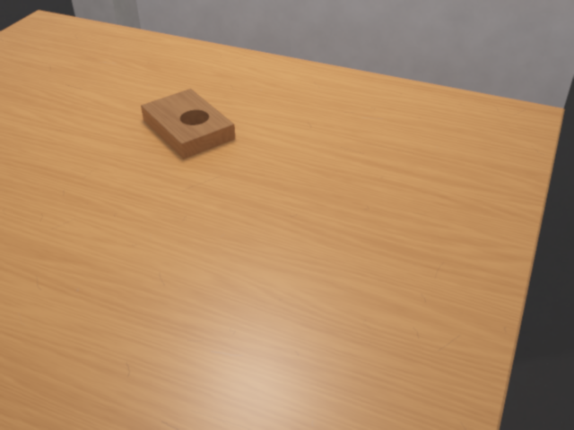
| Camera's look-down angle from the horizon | 40° |
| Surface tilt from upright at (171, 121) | 90° |
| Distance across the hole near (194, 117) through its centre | 35 mm |
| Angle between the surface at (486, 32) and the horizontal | 90° |
